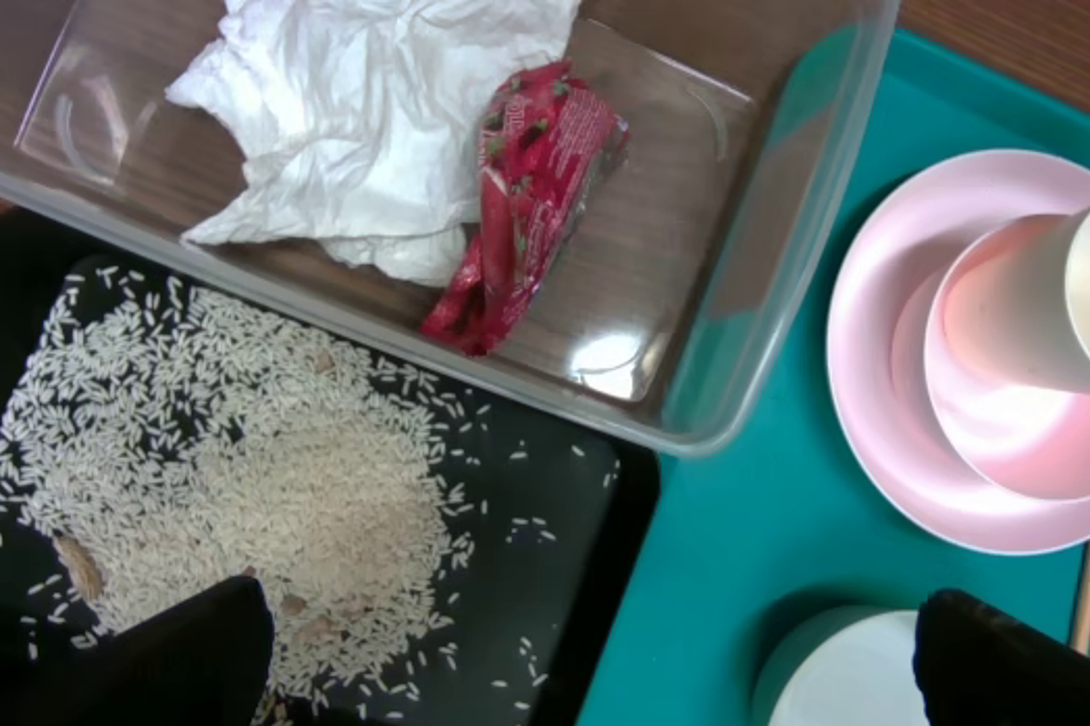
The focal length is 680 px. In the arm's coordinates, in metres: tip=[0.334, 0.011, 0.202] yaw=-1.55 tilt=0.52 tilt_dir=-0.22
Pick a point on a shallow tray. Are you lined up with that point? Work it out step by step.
Shallow tray: at (575, 543)
Going straight down, the gripper lands at: (529, 473)
Error right in the image ≈ 0.021 m
Error up in the image ≈ -0.031 m
Image right, in the arm's axes = (cos(yaw), sin(yaw)) = (cos(-1.55), sin(-1.55)) = (0.021, -1.000)
Image up, in the arm's axes = (-sin(yaw), cos(yaw)) = (1.000, 0.021)
Move = error right × image right + error up × image up = 0.021 × (0.021, -1.000) + (-0.031) × (1.000, 0.021) = (-0.031, -0.022) m
New position = tip + move = (0.334, 0.011) + (-0.031, -0.022) = (0.303, -0.011) m
Distance to move = √((-0.031)² + (-0.022)²) = 0.038 m
Lined up (within 0.02 m)? 0.038 ≥ 0.02, so no
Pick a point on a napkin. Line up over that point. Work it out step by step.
Napkin: at (358, 115)
Going straight down, the gripper lands at: (529, 473)
Error right in the image ≈ -0.071 m
Error up in the image ≈ 0.143 m
Image right, in the arm's axes = (cos(yaw), sin(yaw)) = (cos(-1.55), sin(-1.55)) = (0.021, -1.000)
Image up, in the arm's axes = (-sin(yaw), cos(yaw)) = (1.000, 0.021)
Move = error right × image right + error up × image up = -0.071 × (0.021, -1.000) + 0.143 × (1.000, 0.021) = (0.142, 0.074) m
New position = tip + move = (0.334, 0.011) + (0.142, 0.074) = (0.476, 0.085) m
Distance to move = √(0.142² + 0.074²) = 0.160 m
Lined up before the move (within 0.02 m)? 0.160 ≥ 0.02, so no
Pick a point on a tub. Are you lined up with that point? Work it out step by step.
Tub: at (762, 271)
Going straight down, the gripper lands at: (529, 473)
Error right in the image ≈ 0.077 m
Error up in the image ≈ 0.078 m
Image right, in the arm's axes = (cos(yaw), sin(yaw)) = (cos(-1.55), sin(-1.55)) = (0.021, -1.000)
Image up, in the arm's axes = (-sin(yaw), cos(yaw)) = (1.000, 0.021)
Move = error right × image right + error up × image up = 0.077 × (0.021, -1.000) + 0.078 × (1.000, 0.021) = (0.080, -0.075) m
New position = tip + move = (0.334, 0.011) + (0.080, -0.075) = (0.414, -0.064) m
Distance to move = √(0.080² + (-0.075)²) = 0.110 m
Lined up (within 0.02 m)? 0.110 ≥ 0.02, so no
